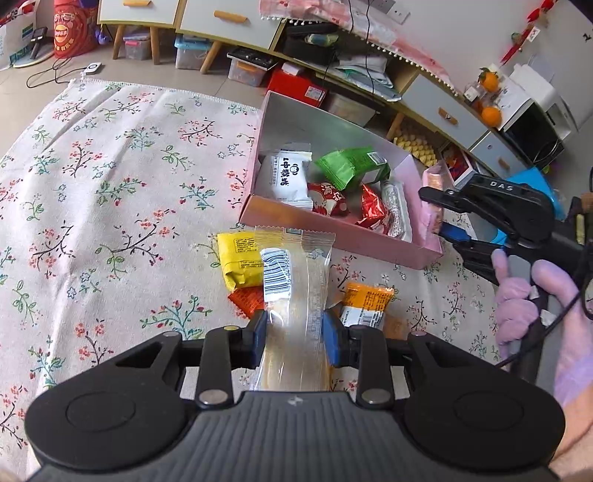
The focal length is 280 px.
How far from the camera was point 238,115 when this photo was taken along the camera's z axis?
1.105ft

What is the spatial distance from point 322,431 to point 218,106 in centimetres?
38.4

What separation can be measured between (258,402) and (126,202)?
0.773ft

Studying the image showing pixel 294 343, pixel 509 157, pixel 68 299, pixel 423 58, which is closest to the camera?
pixel 294 343

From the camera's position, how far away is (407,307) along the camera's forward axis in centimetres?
30.0

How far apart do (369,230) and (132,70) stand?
1.127 meters

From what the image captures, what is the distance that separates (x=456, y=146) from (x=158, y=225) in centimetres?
155.1

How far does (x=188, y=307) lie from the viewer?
0.204 meters

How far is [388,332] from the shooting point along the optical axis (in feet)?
0.816

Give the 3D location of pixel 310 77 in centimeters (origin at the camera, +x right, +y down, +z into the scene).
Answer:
(6.1, -67.1, 90.8)

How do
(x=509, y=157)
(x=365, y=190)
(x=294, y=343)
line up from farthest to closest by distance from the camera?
(x=509, y=157)
(x=365, y=190)
(x=294, y=343)

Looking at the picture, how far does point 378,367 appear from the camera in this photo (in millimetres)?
73

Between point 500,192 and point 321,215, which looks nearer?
point 500,192

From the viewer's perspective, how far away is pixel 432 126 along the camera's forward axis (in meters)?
1.005

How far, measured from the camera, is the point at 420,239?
0.349m

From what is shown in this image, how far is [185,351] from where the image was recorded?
9.0 cm

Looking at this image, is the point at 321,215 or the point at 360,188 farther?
the point at 360,188

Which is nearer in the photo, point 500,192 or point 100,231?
point 500,192

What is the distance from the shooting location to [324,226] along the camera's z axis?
0.260 metres

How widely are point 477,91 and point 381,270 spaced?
44.54 inches

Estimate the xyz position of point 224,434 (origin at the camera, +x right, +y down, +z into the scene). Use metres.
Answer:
(-0.014, 0.038, 0.047)

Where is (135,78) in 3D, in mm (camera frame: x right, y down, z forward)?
(-603, -659, 761)

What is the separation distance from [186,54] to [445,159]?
1403mm
